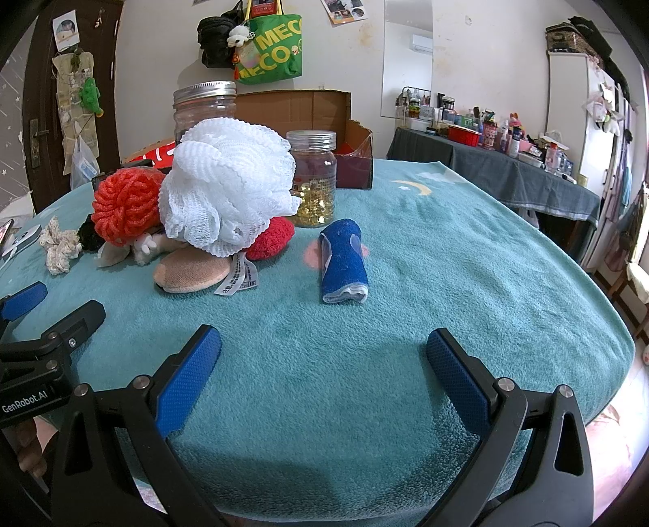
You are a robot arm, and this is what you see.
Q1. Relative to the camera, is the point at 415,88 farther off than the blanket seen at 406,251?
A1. Yes.

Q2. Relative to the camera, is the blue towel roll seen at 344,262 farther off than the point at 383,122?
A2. No.

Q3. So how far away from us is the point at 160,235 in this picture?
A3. The camera is 16.5 cm from the point at 160,235.

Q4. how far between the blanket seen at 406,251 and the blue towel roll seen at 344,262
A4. The distance is about 6.3 cm.

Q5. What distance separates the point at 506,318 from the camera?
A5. The point at 506,318 sits about 11.9 cm away.

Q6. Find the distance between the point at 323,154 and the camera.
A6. About 18.4 cm.

